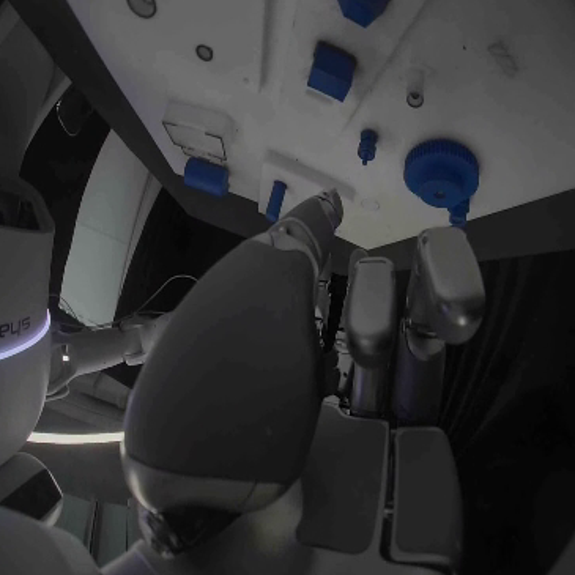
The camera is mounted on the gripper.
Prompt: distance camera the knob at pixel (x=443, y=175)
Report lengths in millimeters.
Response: Estimated at 118 millimeters.

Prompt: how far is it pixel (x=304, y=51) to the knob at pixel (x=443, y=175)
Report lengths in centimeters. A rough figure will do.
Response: Around 11 centimeters, point to point.

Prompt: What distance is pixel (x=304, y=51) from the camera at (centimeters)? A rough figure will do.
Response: 9 centimeters, roughly.

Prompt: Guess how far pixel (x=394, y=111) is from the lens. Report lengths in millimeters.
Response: Somewhere near 111 millimeters.

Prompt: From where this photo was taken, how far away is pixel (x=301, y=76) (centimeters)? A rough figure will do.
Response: Looks like 10 centimeters.

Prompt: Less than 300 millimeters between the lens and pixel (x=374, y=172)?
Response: yes

